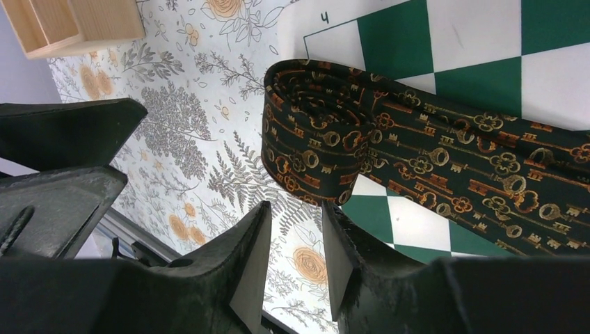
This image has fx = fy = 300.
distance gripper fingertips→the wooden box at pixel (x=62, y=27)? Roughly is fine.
approximately 312mm
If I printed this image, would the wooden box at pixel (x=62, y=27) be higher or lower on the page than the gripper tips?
higher
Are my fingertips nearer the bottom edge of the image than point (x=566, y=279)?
no
